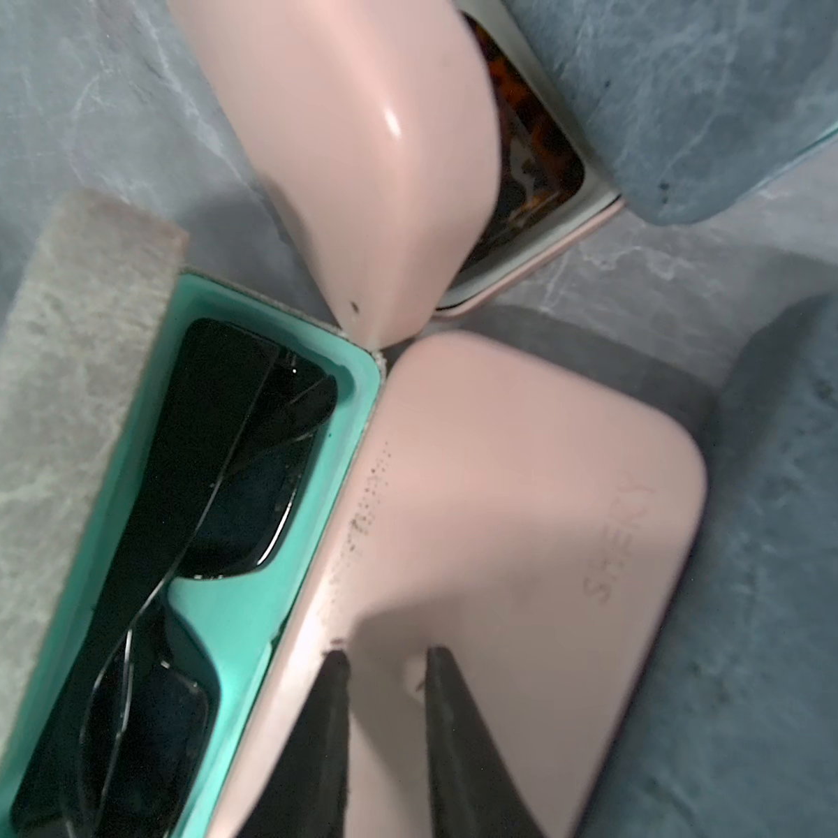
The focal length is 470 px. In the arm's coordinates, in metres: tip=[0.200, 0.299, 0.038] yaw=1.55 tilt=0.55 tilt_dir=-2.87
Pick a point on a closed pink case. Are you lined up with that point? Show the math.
Closed pink case: pixel (517, 507)
Where the gripper would land: (369, 677)
Error right in the image ≈ 0.029 m
Error up in the image ≈ 0.034 m
Image right, in the arm's axes = (cos(yaw), sin(yaw)) = (cos(1.55), sin(1.55)) = (0.021, 1.000)
Image up, in the arm's axes = (-sin(yaw), cos(yaw)) = (-1.000, 0.021)
Move = error right * image right + error up * image up = 0.029 * (0.021, 1.000) + 0.034 * (-1.000, 0.021) = (-0.033, 0.030) m
Target = tip + move = (0.200, 0.299) + (-0.033, 0.030) = (0.167, 0.329) m
Length of the move = sqrt((-0.033)^2 + 0.030^2) = 0.045 m
Lined up (within 0.02 m)? 0.045 >= 0.02, so no
